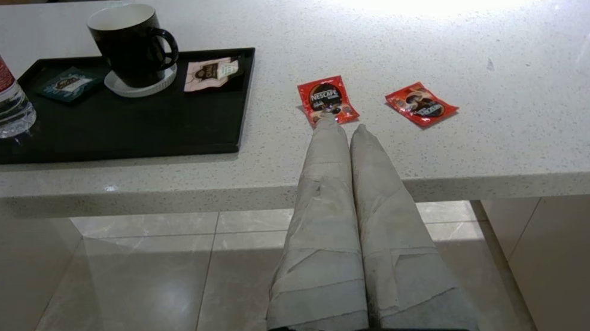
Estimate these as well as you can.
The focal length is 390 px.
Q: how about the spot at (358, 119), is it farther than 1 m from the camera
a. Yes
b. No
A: b.
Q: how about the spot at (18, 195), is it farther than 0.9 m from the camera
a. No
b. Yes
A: a.
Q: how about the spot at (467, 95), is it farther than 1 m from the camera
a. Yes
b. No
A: b.
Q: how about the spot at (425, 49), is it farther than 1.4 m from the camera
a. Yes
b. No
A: b.
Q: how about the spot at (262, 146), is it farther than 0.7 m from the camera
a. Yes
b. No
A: b.
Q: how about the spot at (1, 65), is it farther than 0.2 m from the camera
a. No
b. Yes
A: b.
